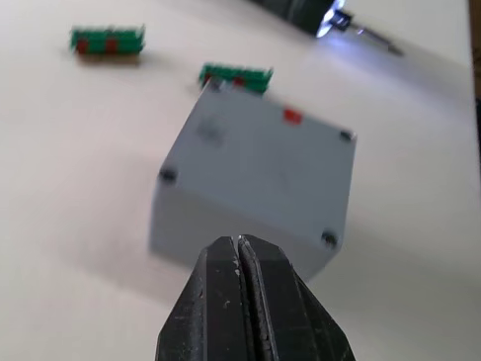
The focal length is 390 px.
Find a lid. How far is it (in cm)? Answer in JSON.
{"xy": [274, 145], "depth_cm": 17.6}
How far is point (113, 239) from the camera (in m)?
0.20
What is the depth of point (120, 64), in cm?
27.1
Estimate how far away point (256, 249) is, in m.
0.08
